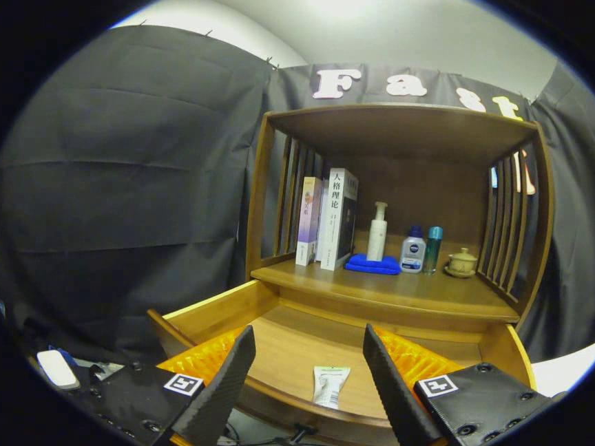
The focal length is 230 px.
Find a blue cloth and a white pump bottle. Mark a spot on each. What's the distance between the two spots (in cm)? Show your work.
Blue cloth: at (385, 266), depth ≈ 52.5 cm
White pump bottle: at (379, 225), depth ≈ 57.5 cm
Offset across the image ≈ 11.8 cm
Depth offset = 57.5 − 52.5 = 5.0 cm
Total distance = √(offset across the image² + depth offset²) = √(11.8² + 5.0²) = 12.8 cm
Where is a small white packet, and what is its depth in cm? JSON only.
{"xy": [330, 376], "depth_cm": 28.0}
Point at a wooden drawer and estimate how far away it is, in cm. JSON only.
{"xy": [308, 325], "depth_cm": 45.9}
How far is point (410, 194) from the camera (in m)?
0.629
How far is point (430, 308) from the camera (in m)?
0.324
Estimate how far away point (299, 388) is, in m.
0.259
